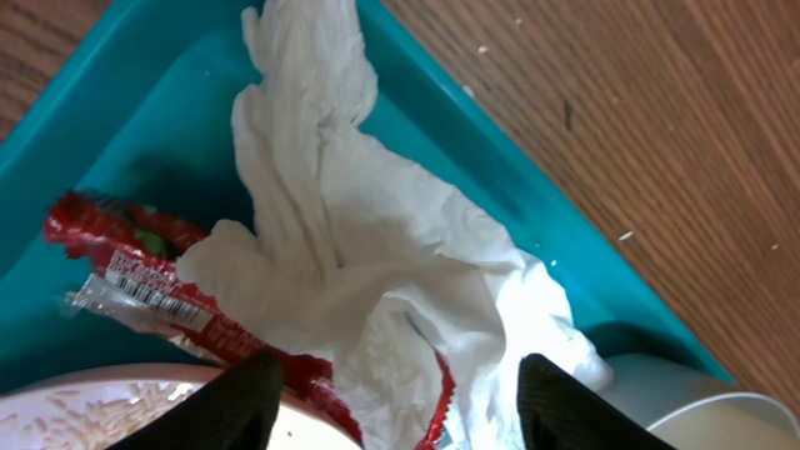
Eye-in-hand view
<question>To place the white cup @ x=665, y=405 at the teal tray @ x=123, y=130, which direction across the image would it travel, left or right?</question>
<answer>left</answer>
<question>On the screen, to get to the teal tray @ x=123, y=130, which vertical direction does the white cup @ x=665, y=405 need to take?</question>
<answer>up</answer>
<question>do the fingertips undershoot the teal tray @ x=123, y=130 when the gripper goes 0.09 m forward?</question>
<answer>No.</answer>
